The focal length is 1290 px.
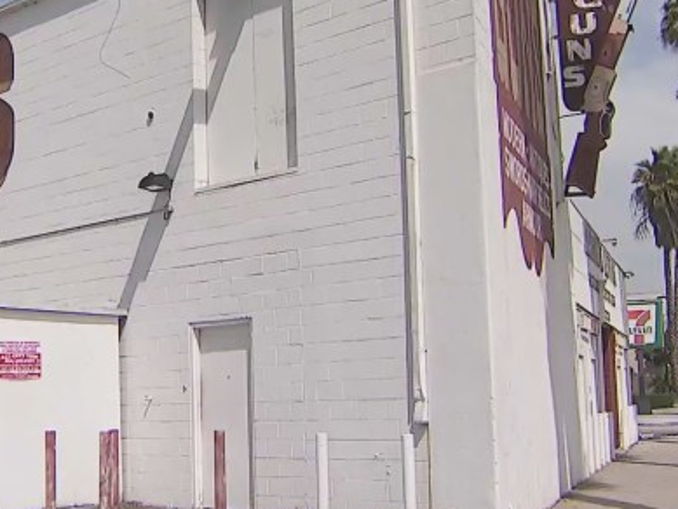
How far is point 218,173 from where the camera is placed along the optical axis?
660 inches

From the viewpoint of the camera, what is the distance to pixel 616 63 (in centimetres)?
1826

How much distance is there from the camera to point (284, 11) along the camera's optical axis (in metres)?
16.2

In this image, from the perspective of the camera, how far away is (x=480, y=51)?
14.4 metres

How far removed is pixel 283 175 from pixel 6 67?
6553 millimetres

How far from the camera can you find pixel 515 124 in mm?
16299

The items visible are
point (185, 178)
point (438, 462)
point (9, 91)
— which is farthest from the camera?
point (9, 91)

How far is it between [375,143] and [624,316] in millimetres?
24415

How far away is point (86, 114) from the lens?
18432 millimetres

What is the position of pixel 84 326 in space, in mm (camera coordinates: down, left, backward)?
(963, 3383, -17009)

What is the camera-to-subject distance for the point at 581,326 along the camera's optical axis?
23157mm

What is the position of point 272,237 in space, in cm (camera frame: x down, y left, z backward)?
(-20, 81, -1568)

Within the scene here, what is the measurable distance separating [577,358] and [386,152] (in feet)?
28.0

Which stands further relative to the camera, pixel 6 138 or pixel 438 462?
pixel 6 138

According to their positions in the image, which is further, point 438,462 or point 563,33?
point 563,33

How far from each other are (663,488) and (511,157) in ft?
22.5

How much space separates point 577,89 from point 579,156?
4.02 ft

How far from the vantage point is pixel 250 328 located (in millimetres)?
15978

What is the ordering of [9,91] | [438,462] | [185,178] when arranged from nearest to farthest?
[438,462]
[185,178]
[9,91]

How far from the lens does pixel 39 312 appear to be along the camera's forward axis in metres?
16.3

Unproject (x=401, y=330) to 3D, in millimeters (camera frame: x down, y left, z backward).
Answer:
(830, -683, -14396)

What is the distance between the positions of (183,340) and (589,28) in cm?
717

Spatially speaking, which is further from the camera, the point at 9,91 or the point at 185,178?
the point at 9,91
